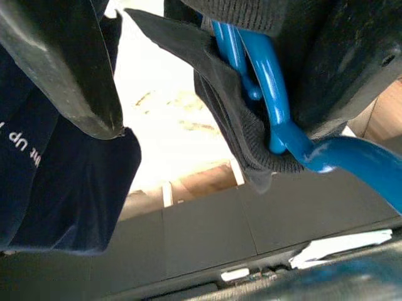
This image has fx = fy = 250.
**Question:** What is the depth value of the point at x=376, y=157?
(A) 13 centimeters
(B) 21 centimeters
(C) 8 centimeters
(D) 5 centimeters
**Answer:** D

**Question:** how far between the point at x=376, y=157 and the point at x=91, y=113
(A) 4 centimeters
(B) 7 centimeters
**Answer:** B

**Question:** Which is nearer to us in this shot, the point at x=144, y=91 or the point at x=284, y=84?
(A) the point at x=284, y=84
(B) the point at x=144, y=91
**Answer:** A

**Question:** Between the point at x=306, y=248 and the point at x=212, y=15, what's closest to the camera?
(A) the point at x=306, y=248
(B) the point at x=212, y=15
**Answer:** B

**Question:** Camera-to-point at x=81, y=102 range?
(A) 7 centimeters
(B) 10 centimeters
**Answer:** A

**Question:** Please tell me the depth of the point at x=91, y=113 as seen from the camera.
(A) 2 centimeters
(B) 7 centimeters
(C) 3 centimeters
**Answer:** B

